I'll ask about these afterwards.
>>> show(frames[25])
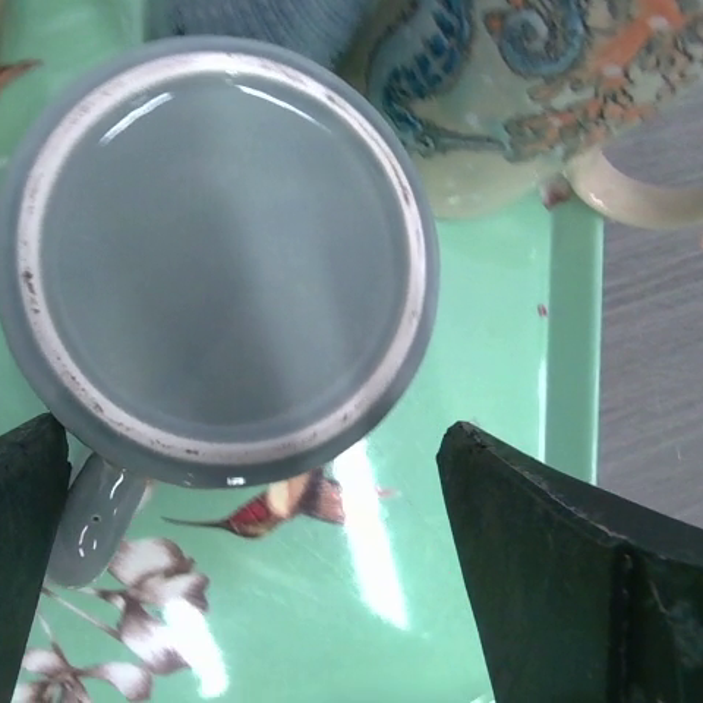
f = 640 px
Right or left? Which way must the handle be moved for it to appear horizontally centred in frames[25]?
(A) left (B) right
A
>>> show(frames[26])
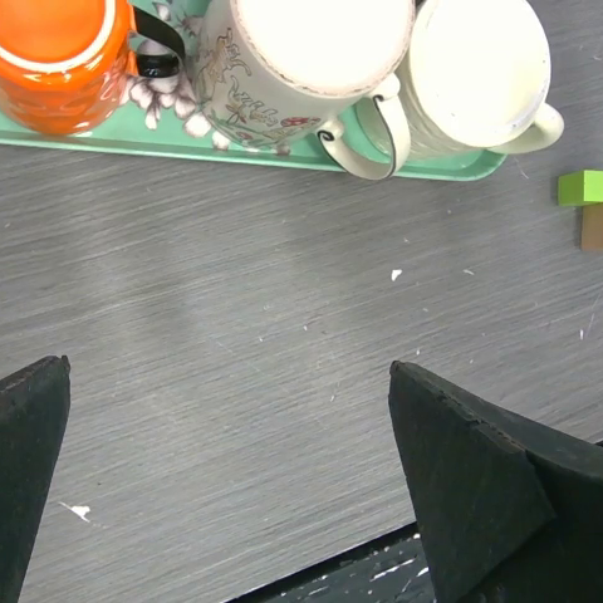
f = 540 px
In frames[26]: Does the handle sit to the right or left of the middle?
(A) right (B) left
A
